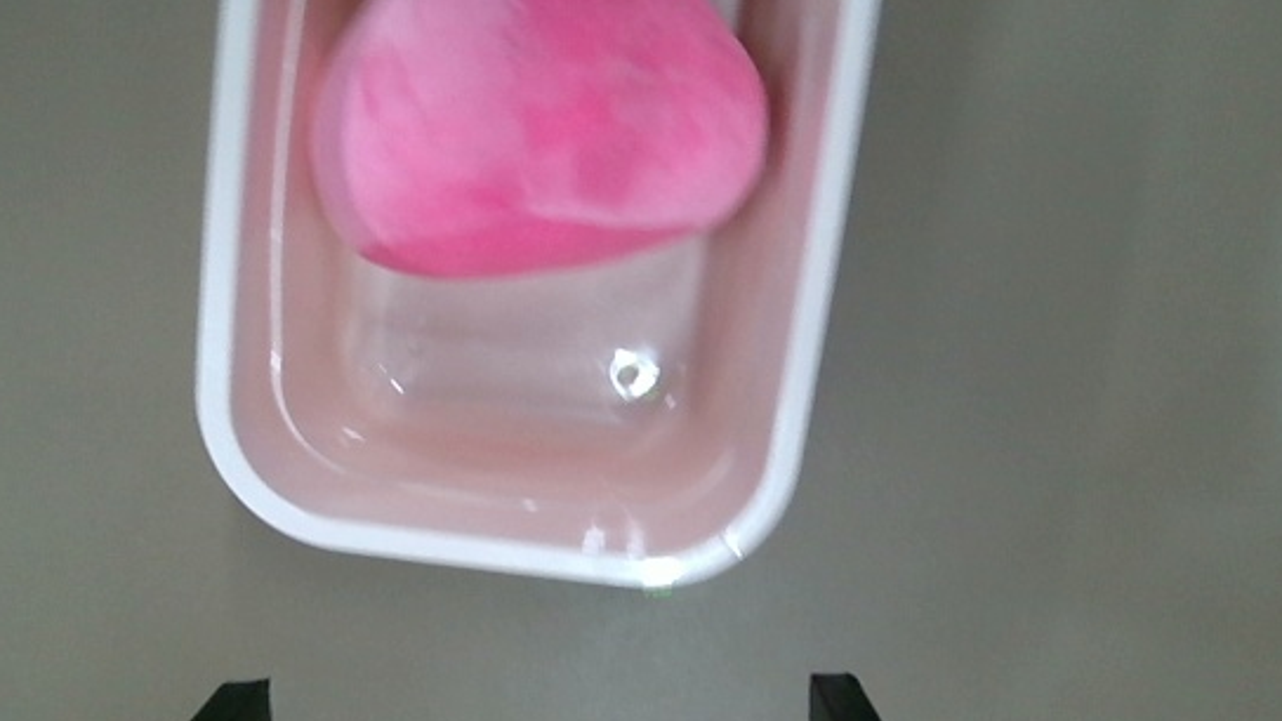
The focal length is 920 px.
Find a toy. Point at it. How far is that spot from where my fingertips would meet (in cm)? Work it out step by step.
Where the fingertips would meet: pixel (542, 693), depth ≈ 16.4 cm
Toy: pixel (540, 100), depth ≈ 34.1 cm
Ahead = object depth − fingertip depth = 34.1 − 16.4 = 17.7 cm
Right of the fingertips ≈ -1.2 cm
Down from the fingertips ≈ -15.8 cm
Distance = √(ahead² + right² + down²) = √(17.7² + (-1.2)² + (-15.8)²) = 23.8 cm
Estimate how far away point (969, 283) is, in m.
0.49
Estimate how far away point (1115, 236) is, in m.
0.49
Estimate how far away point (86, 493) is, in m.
0.49
